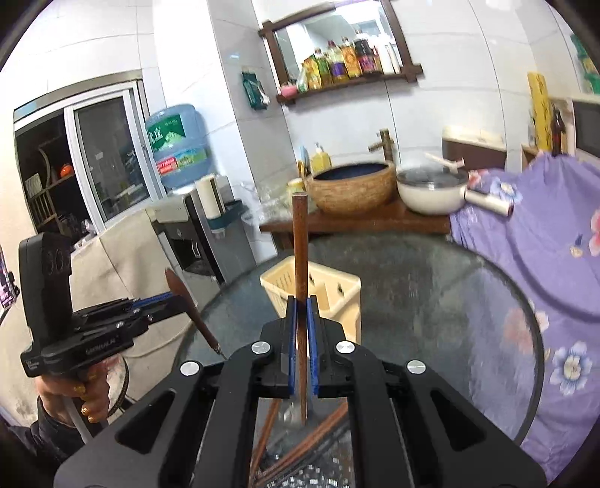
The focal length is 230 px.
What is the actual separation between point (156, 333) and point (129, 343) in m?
1.207

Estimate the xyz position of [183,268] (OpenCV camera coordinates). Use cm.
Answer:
(-64.9, 14.7, 117.5)

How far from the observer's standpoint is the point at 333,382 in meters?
0.064

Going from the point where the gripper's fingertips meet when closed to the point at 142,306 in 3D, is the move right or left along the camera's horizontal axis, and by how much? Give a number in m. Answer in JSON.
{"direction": "left", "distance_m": 0.136}

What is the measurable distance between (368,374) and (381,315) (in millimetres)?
396

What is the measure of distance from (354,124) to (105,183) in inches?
53.01

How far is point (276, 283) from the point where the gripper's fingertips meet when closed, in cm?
24.2

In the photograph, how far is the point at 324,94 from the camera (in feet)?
3.368

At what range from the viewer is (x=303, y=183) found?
118.9 centimetres

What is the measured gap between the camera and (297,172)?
132.3cm

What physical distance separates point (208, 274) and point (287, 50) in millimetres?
1302

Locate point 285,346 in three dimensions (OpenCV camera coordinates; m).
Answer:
(-0.005, 0.039, 0.081)

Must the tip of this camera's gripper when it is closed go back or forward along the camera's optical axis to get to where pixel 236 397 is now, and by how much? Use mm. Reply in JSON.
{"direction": "back", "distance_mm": 76}

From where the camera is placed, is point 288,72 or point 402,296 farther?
point 288,72

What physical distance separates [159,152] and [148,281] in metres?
0.658

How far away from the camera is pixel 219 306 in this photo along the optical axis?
57.9cm

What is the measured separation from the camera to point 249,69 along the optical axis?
2.977ft

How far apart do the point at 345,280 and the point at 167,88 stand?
4.621ft

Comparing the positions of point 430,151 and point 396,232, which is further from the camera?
point 430,151

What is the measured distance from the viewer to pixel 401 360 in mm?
314

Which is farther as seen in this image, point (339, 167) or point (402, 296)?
point (339, 167)

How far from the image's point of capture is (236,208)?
1.017 meters

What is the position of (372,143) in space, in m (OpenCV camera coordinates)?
(0.369, -0.507, 1.061)

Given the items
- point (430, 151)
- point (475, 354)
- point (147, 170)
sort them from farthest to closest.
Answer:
point (147, 170), point (430, 151), point (475, 354)

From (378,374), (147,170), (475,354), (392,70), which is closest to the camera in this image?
(378,374)

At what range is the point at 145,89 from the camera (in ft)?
2.853

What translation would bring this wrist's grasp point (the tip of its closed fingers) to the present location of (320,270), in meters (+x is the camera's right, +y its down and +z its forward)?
(0.030, 0.005, 0.212)
